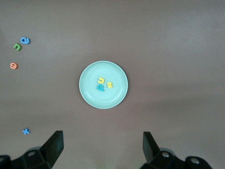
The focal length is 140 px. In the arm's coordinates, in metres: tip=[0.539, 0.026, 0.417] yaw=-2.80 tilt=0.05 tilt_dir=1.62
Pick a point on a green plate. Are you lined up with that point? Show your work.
Green plate: at (88, 94)
Spot straight below the gripper: (111, 83)
Offset right in the picture ≈ -0.097 m
Offset up in the picture ≈ -0.046 m
Picture right, in the arm's axes = (cos(yaw), sin(yaw)) = (cos(-2.80), sin(-2.80)) = (-0.942, -0.335)
Picture up, in the arm's axes = (-sin(yaw), cos(yaw)) = (0.335, -0.942)
Move = offset right · picture right + offset up · picture up = -0.097 · (-0.942, -0.335) + (-0.046) · (0.335, -0.942) = (0.076, 0.076) m
Target = tip + move = (0.539, 0.026) + (0.076, 0.076) = (0.615, 0.102) m
Length of the move = √(0.076² + 0.076²) = 0.107 m
Lined up (within 0.02 m)? 0.107 ≥ 0.02, so no
